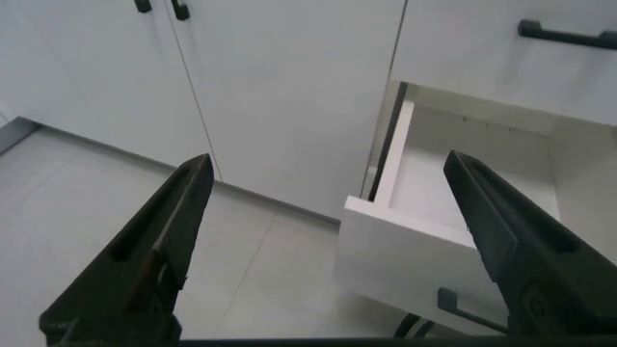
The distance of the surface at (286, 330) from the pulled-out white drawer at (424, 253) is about 19.6 inches.
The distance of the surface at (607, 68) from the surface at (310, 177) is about 20.0 inches.
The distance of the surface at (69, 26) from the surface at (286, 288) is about 29.1 inches.
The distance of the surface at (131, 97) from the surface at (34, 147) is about 24.7 inches.
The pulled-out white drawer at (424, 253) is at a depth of 13.2 inches.
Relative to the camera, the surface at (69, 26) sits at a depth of 25.1 inches.
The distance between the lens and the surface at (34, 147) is 42.2 inches.
